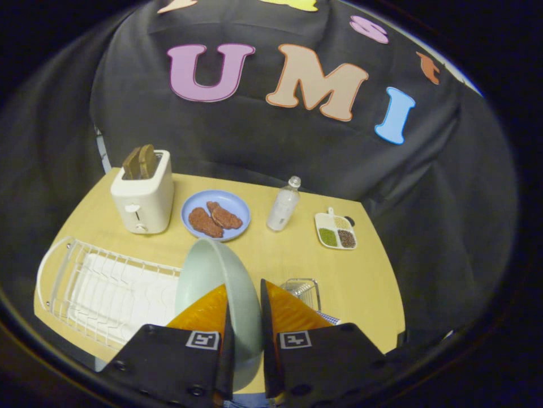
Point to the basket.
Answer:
[303, 292]

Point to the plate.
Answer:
(214,272)

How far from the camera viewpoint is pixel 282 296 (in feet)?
0.366

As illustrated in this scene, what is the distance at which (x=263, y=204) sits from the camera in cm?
66.4

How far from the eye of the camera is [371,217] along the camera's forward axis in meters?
0.965

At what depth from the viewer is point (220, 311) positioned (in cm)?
8.9

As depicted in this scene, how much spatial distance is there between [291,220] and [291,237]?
3.21 inches

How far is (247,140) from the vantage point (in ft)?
2.417

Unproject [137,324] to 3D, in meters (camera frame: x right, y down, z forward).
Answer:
(-0.281, 0.299, 0.233)

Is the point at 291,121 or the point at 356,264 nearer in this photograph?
the point at 356,264

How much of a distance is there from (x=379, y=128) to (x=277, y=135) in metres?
0.473

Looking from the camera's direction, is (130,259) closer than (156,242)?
Yes

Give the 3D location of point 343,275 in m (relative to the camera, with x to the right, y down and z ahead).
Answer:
(0.231, 0.251, 0.509)

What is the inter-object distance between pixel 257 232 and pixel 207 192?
0.761ft

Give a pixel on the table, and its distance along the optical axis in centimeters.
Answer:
(281, 266), 48.3 centimeters

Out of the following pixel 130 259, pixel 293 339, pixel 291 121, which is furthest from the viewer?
pixel 291 121

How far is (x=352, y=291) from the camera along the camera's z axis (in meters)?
0.468

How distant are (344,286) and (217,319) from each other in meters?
0.516

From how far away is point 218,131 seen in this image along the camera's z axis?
27.30 inches

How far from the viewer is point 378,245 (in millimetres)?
669
